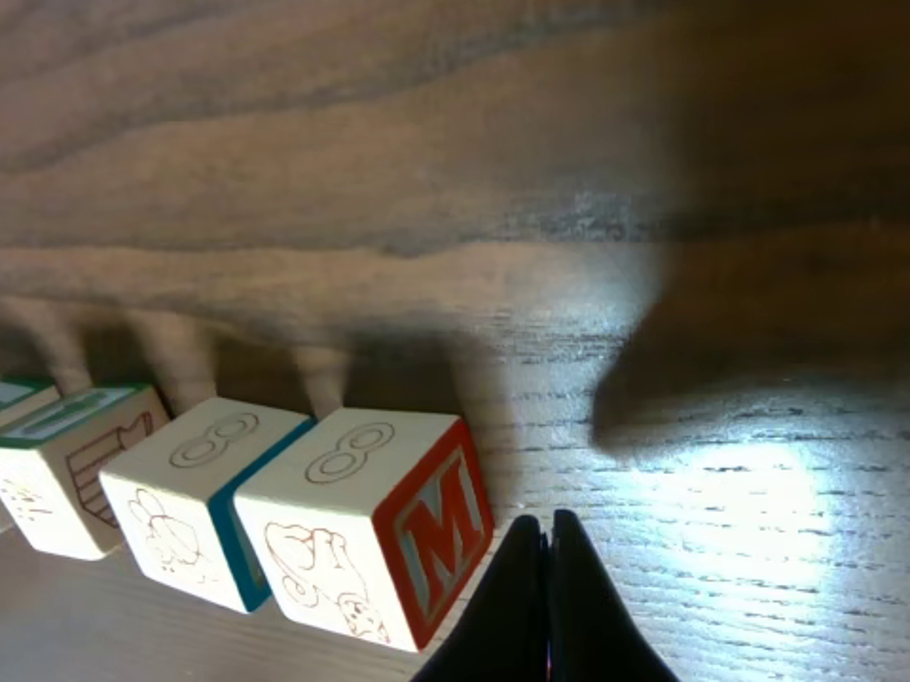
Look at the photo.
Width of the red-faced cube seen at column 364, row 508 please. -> Something like 1.8 inches.
